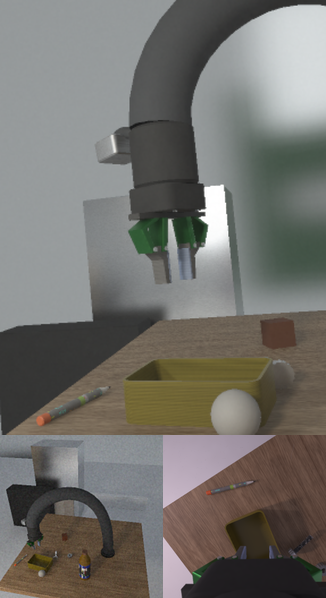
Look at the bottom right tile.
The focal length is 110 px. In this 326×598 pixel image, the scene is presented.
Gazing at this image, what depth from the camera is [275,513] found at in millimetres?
253

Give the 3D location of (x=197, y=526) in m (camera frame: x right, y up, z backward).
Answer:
(-0.113, -0.024, -0.285)

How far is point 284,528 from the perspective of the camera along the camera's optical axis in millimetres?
256

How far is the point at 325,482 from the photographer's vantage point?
8.97 inches

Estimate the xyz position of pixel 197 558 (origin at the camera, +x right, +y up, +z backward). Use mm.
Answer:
(-117, -107, -297)

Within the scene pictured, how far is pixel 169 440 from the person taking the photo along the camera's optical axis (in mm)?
930

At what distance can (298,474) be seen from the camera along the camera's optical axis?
0.235 m

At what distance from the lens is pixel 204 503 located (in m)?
0.274

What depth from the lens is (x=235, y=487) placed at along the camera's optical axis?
0.823 ft

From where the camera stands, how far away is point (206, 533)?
11.19 inches

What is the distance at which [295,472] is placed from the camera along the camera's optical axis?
235mm

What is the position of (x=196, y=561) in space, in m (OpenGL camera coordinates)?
(-0.121, -0.115, -0.299)
